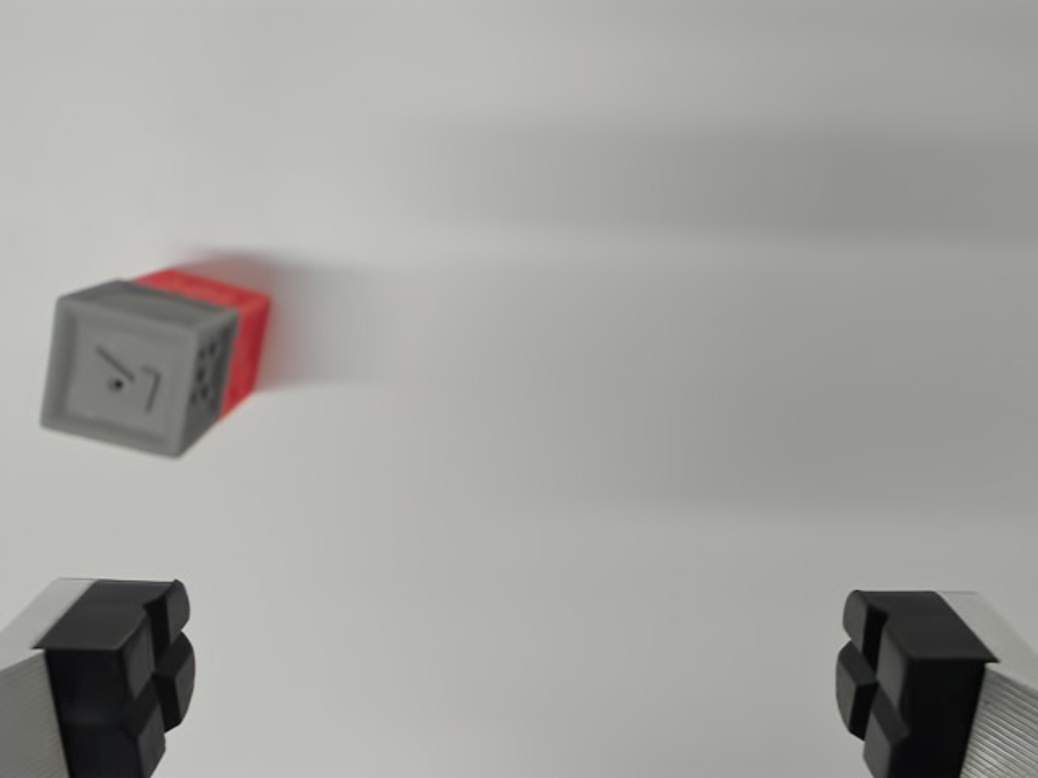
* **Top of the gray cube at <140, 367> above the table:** 10.5 cm.
